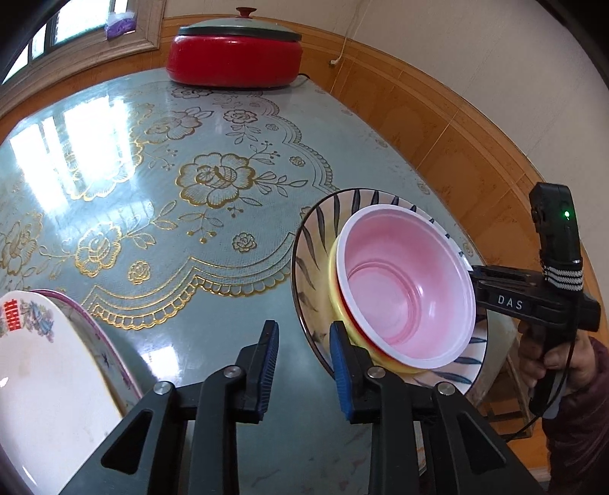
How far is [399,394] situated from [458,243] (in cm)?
32.4

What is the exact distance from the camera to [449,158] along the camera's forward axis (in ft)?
2.76

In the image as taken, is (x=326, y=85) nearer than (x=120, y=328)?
No

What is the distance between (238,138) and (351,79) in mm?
1398

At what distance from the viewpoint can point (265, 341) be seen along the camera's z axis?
0.10m

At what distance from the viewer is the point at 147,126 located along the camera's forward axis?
0.806 ft

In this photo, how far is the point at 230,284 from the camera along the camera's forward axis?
6.84 inches

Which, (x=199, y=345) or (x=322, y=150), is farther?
(x=322, y=150)

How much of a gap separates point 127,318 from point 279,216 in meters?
0.16

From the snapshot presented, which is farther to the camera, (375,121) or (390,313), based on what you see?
(375,121)

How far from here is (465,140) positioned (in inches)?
28.89

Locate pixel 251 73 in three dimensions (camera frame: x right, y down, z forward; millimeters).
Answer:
(-103, -381, 338)

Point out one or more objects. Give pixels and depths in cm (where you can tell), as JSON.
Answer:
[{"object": "lidded red electric pot", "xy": [234, 57]}, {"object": "pink-lined bowl", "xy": [403, 297], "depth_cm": 17.0}, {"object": "glass-topped table", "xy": [190, 266]}, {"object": "yellow bowl", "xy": [335, 293]}]

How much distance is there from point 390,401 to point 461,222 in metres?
1.11

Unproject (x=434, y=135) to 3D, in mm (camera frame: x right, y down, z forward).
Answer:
(624, -624, 863)

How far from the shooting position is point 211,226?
194mm

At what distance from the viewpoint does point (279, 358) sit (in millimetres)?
157

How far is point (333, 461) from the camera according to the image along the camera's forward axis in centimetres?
12.5
